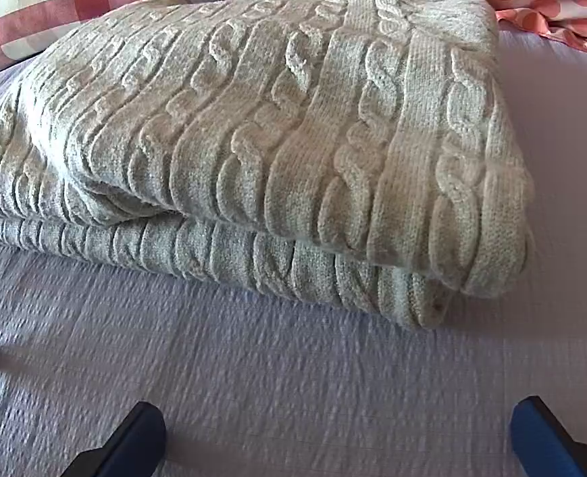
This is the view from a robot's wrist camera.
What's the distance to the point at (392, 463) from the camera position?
~9.8 centimeters
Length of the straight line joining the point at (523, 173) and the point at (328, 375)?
~7.7 centimeters
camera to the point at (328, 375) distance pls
~11.7 centimeters
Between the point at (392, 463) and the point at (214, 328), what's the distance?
~6.9 centimeters
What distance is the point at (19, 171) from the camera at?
~13.5 centimeters
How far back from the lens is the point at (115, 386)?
~12.0 centimeters
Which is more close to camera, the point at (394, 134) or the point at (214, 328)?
the point at (394, 134)
